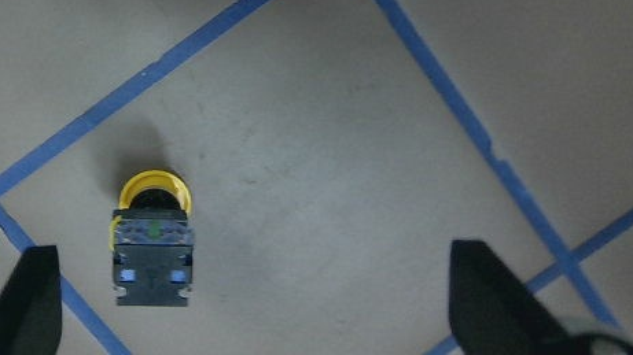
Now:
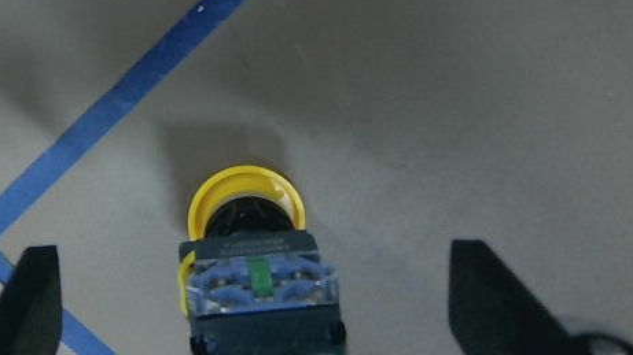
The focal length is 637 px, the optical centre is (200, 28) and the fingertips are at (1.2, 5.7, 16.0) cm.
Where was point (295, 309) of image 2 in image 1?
[169, 245]
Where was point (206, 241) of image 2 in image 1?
[129, 210]
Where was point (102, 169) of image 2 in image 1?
[71, 162]
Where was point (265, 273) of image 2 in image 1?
[157, 229]
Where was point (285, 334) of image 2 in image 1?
[161, 257]
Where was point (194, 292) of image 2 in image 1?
[117, 233]
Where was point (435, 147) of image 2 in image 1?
[274, 173]
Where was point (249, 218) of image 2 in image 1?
[154, 200]
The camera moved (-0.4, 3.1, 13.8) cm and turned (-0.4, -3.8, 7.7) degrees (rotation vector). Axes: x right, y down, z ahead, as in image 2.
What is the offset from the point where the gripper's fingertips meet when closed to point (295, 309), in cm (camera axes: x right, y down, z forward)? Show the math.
Same point in image 1: (169, 245)
Lens distortion: small
Without the rotation = (169, 245) rotated by (0.4, 3.8, -7.7) degrees = (240, 240)
Shift in y = 240 - 309 = -69 px
Pixels from centre = 240 - 28 = 212 px
Depth = (focal length · move down - pixels from centre · move ahead) / shift = (637 · 3.1 - 212 · 13.8) / (-69) = (1974.7 - 2925.6) / (-69) = -950.9 / (-69) = 13.8 cm
Right of the camera = (x - centre x) · depth / focal length = (295 - 200) · 13.8 / 637 = 2.1 cm
Down from the camera = (y - centre y) · depth / focal length = (309 - 28) · 13.8 / 637 = 6.1 cm
From the fingertips = (right, down, depth) - fingertips = (2.1, 6.1, 13.8) - (1.2, 5.7, 16.0) = (0.9, 0.4, -2.2) cm
Between the fingers? yes
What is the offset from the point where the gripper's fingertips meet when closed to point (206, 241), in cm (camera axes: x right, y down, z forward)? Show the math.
Same point in image 1: (129, 210)
Lens distortion: small
Without the rotation = (129, 210) rotated by (0.4, 3.8, -7.7) degrees = (196, 210)
Shift in y = 210 - 241 = -31 px
Pixels from centre = 210 - 28 = 182 px
Depth = (focal length · move down - pixels from centre · move ahead) / shift = (637 · 3.1 - 182 · 13.8) / (-31) = (1974.7 - 2511.6) / (-31) = -536.9 / (-31) = 17.3 cm
Right of the camera = (x - centre x) · depth / focal length = (206 - 200) · 17.3 / 637 = 0.2 cm
Down from the camera = (y - centre y) · depth / focal length = (241 - 28) · 17.3 / 637 = 5.8 cm
From the fingertips = (right, down, depth) - fingertips = (0.2, 5.8, 17.3) - (1.2, 5.7, 16.0) = (-1.0, 0.1, 1.3) cm
Between the fingers? maybe
